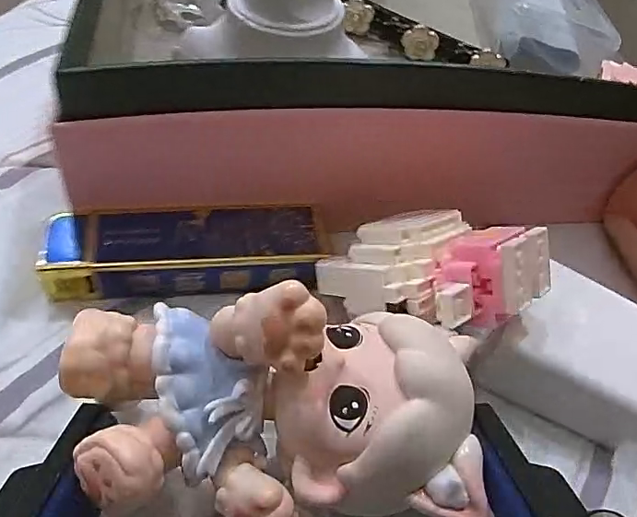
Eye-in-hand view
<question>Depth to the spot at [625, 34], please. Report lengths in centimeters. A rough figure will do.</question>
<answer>Roughly 28 centimeters from the viewpoint.</answer>
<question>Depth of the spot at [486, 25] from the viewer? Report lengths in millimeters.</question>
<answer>Somewhere near 263 millimeters.</answer>
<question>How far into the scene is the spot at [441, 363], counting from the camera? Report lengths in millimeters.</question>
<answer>Looks like 97 millimeters.</answer>
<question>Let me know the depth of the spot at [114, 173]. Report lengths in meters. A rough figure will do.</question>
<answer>Roughly 0.14 meters from the viewpoint.</answer>
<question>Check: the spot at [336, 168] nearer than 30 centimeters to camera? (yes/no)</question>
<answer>yes</answer>
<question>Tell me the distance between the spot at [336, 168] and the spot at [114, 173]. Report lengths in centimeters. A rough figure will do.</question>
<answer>Roughly 6 centimeters.</answer>
